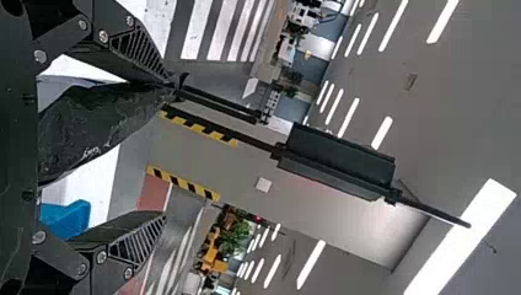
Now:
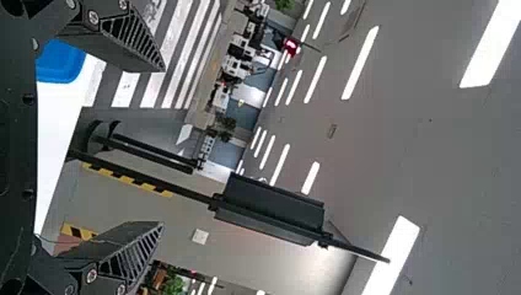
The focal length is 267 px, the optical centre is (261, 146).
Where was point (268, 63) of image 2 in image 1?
[339, 8]
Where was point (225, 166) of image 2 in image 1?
[290, 121]
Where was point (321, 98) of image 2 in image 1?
[399, 45]
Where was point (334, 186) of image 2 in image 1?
[408, 143]
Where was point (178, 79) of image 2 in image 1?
[243, 28]
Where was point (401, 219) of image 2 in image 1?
[490, 182]
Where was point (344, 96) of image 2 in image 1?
[430, 39]
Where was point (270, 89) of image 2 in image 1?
[341, 38]
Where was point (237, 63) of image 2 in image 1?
[305, 10]
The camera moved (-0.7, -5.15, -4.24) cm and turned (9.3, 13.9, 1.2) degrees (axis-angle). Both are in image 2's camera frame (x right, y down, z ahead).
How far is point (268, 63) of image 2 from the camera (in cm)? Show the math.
Match in image 1: (339, 8)
Lens distortion: small
Without the rotation = (339, 8) rotated by (-9.3, -13.9, -1.2) degrees = (267, 62)
Shift in x = 267 − 268 = -1 px, too small to triangulate
Depth ≈ 981.8 cm
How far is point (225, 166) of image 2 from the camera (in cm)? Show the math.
Match in image 1: (290, 121)
Lens distortion: small
Without the rotation = (290, 121) rotated by (-9.3, -13.9, -1.2) degrees = (225, 165)
Shift in y = 165 − 166 = -1 px, too small to triangulate
Depth ≈ 1000.6 cm
